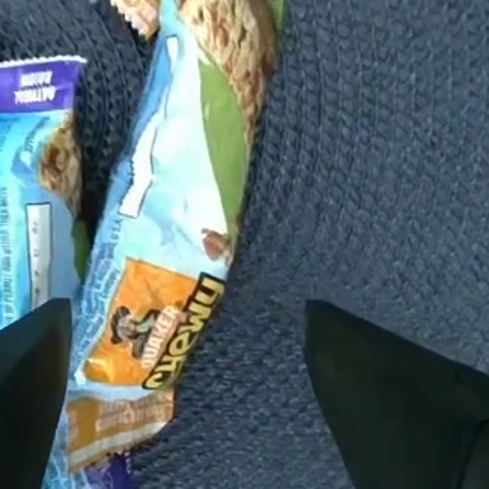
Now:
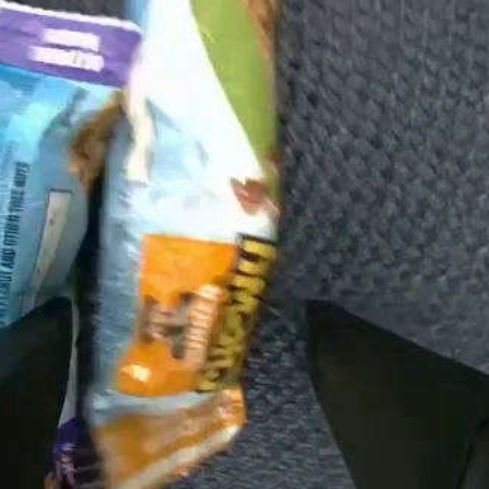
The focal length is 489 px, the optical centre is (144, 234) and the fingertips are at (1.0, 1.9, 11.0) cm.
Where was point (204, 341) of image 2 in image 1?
[159, 348]
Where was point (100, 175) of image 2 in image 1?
[91, 200]
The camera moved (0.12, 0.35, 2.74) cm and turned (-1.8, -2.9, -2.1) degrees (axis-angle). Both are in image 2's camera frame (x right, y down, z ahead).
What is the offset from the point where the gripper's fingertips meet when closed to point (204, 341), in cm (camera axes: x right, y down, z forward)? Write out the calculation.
In image 1: (159, 348)
Lens distortion: too large to triangulate
Estimated depth ≈ 9.2 cm
Right of the camera = (x − centre x) × depth ÷ focal length = (204 − 144) × 9.2 ÷ 489 = 1.1 cm
Down from the camera = (y − centre y) × depth ÷ focal length = (341 − 234) × 9.2 ÷ 489 = 2.0 cm
Offset = (right, down, depth) − fingertips = (1.1, 2.0, 9.2) − (1.0, 1.9, 11.0) = (0.1, 0.1, -1.8) cm
Is that point where the fingertips would close? yes
